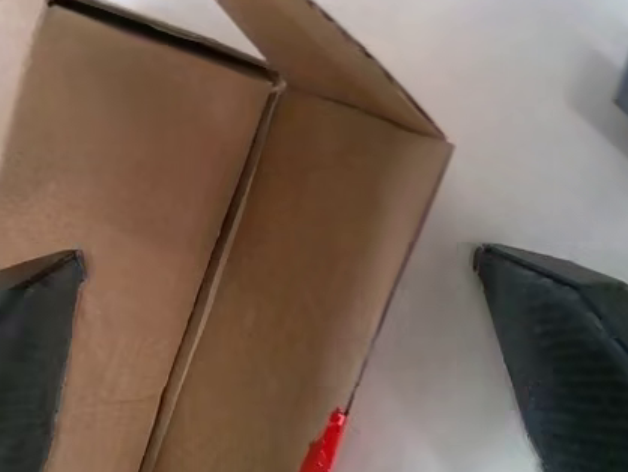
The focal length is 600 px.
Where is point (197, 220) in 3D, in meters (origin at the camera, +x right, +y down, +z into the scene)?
(-0.026, -0.004, 0.129)

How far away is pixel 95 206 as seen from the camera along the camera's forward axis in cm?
10.9

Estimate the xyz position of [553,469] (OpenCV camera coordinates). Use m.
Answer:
(0.032, 0.031, 0.082)

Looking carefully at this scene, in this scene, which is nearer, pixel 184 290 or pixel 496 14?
pixel 496 14

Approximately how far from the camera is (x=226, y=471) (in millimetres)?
129

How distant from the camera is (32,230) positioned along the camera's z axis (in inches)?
4.01

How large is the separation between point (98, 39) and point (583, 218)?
8.2 centimetres

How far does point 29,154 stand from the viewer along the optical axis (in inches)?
3.75

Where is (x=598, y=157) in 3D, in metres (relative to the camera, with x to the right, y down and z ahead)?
(0.042, -0.012, 0.091)

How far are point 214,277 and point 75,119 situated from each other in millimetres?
52

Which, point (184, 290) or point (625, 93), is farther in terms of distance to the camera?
point (184, 290)

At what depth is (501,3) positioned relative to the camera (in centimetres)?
9.8

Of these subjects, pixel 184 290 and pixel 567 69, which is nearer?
pixel 567 69

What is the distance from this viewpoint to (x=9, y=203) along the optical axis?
9.7 cm

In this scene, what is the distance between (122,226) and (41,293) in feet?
0.126

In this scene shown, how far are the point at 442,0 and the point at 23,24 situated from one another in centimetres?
7.1

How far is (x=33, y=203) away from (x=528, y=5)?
89 mm

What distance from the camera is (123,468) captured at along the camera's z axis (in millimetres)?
146

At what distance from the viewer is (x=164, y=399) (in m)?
0.146

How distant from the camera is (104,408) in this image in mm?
133

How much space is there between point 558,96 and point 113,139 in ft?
0.246
